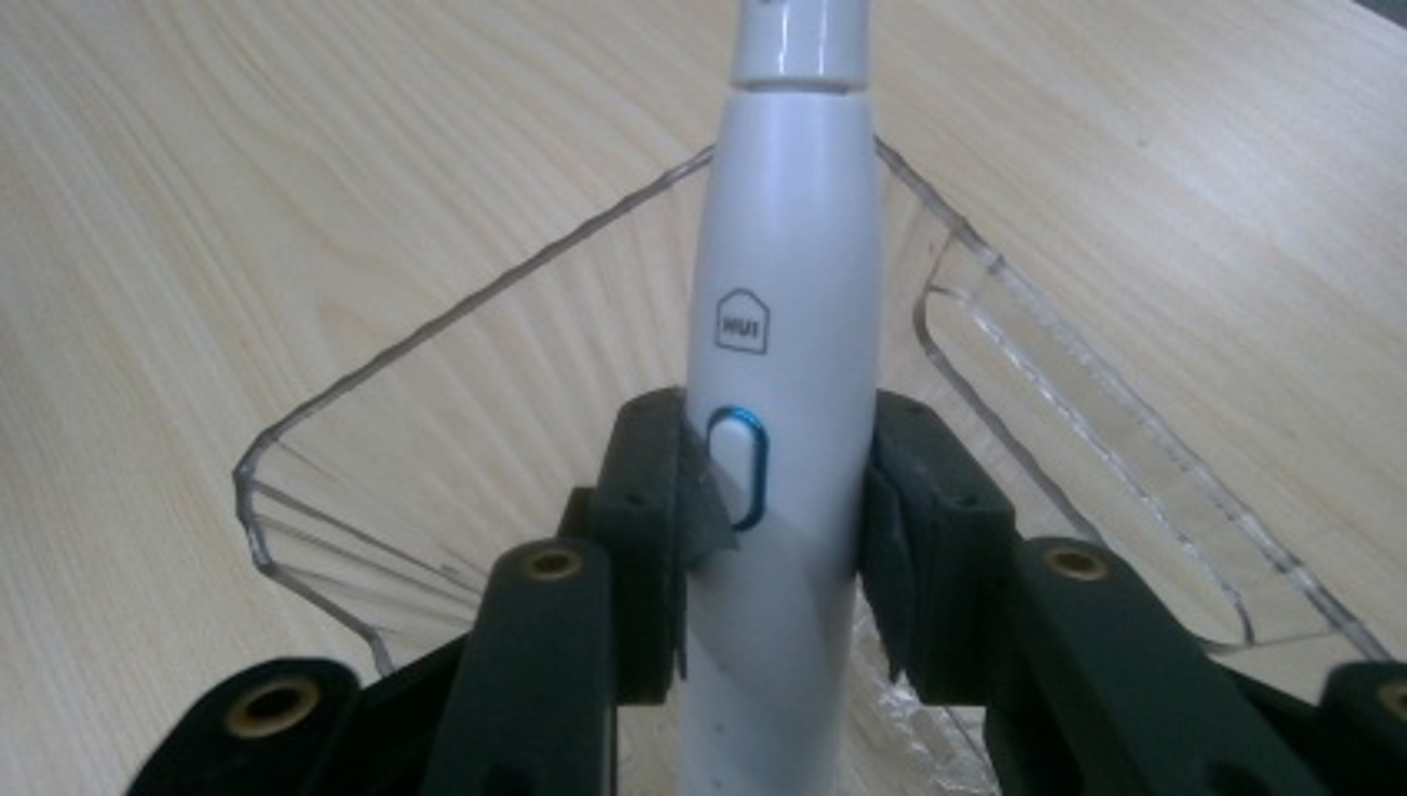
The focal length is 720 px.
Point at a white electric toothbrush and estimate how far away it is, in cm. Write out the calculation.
Pixel: (784, 343)
Edges: (688, 396), (873, 399)
Apparent size = sqrt((873 - 688)^2 + (399 - 396)^2) = 185 px
True size ≈ 2.3 cm
Distance from the camera = focal length * true size / apparent size = 720 * 2.3 / 185 = 9.0 cm
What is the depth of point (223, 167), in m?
0.243
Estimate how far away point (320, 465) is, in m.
0.198
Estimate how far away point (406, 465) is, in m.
0.198
